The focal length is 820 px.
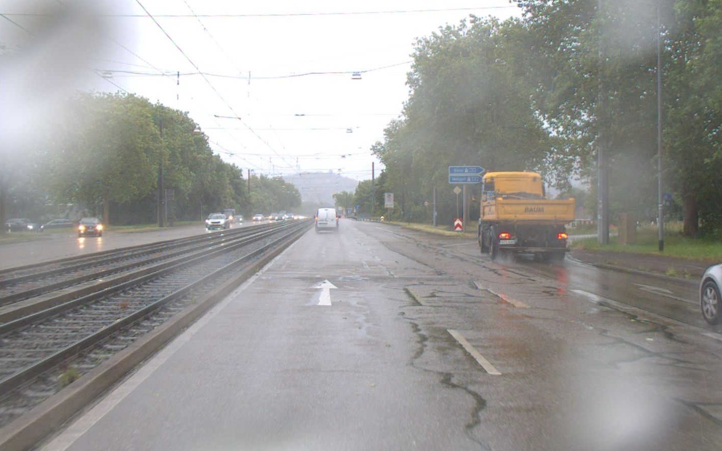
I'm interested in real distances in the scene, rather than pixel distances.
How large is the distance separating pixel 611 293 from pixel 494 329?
20.6ft

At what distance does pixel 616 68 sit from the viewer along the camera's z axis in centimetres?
3232

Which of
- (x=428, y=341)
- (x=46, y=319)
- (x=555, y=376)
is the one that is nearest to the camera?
(x=555, y=376)

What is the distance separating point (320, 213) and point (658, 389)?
5310 cm

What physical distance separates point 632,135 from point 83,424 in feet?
109

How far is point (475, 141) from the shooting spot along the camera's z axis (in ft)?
217

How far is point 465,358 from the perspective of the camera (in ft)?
28.8

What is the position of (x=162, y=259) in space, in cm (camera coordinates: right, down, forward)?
(-696, 114, 2886)

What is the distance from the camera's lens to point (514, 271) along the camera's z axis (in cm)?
2160

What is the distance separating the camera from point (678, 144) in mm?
30969

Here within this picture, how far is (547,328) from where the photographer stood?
11.3 metres

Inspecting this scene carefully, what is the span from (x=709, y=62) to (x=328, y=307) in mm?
18140

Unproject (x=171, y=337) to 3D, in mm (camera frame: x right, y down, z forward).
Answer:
(-2260, 1275, 9807)

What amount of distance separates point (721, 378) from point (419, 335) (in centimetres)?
384

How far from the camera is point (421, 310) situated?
13.0 m

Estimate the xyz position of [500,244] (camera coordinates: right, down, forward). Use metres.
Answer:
(4.51, 0.58, 26.43)

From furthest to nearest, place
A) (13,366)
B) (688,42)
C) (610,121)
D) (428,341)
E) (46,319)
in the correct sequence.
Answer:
(610,121), (688,42), (46,319), (428,341), (13,366)

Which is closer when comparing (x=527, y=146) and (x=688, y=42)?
(x=688, y=42)

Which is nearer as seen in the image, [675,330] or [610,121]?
[675,330]

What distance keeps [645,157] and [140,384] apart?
30291 millimetres

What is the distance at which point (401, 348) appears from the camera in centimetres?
944

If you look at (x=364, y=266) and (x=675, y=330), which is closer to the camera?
(x=675, y=330)

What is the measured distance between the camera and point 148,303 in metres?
15.7
